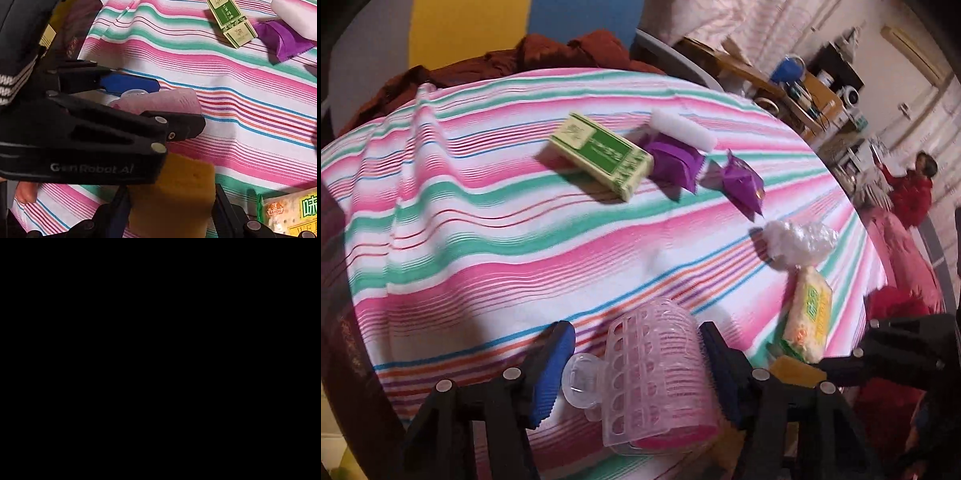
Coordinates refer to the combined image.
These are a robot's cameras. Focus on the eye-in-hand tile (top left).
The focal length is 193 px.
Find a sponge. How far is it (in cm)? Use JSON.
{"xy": [179, 200], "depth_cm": 9.8}
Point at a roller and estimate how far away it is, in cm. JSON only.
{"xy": [170, 101], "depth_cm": 13.5}
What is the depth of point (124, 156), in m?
0.074
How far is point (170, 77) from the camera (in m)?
0.189
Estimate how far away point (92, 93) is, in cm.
19.9
